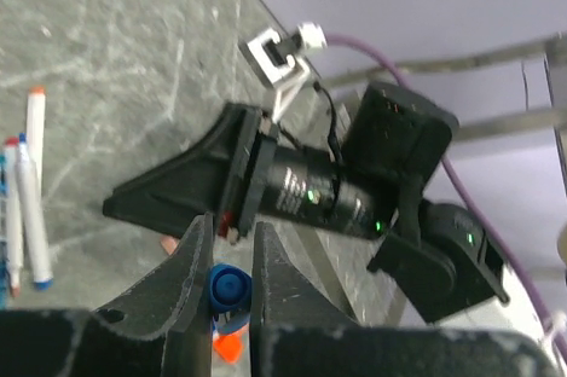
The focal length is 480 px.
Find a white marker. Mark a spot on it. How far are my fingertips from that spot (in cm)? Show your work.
Where the fingertips would meet: at (240, 230), depth ≈ 14.9 cm
White marker: at (36, 238), depth ≈ 34.5 cm
Forward = object depth − fingertip depth = 34.5 − 14.9 = 19.6 cm
Right of the fingertips ≈ -15.7 cm
Down from the fingertips ≈ 2.9 cm
Straight-line distance = √(forward² + right² + down²) = √(19.6² + (-15.7)² + 2.9²) = 25.3 cm
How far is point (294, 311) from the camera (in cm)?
7.9
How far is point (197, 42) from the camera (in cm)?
55.2
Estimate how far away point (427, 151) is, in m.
0.321
